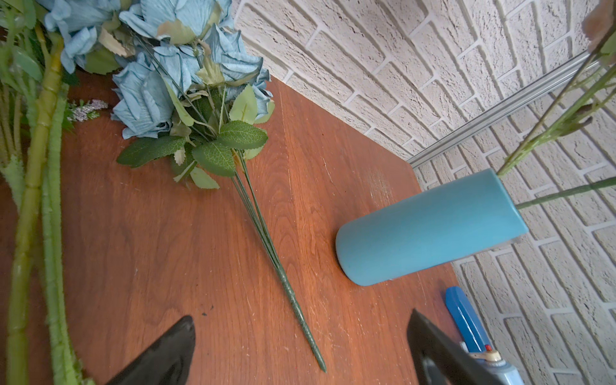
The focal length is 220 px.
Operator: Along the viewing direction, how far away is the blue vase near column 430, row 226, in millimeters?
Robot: 252 mm
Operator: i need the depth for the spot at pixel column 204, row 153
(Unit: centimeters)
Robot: 20.4 cm
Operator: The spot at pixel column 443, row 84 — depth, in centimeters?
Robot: 57.4 cm
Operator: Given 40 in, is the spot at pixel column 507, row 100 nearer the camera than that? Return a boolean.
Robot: true
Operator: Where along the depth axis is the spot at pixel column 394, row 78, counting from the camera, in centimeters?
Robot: 53.3 cm
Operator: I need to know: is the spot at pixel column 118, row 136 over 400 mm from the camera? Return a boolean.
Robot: false
